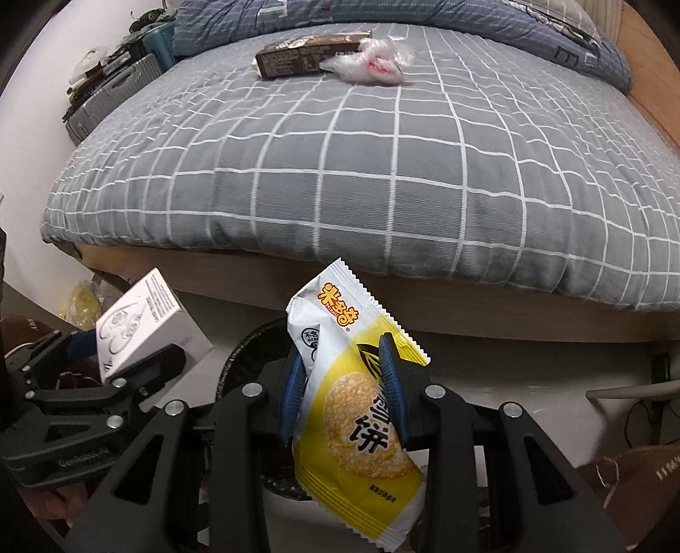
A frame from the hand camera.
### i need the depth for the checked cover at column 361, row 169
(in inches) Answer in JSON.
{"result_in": 6.5}

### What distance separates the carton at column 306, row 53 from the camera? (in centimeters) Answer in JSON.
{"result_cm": 24.2}

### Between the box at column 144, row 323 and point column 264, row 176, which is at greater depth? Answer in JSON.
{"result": "point column 264, row 176"}

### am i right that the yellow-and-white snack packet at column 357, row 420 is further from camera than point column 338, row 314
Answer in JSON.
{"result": false}

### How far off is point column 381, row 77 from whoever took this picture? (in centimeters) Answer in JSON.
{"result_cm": 22.3}

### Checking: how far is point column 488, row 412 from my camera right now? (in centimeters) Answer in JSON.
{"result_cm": 6.8}

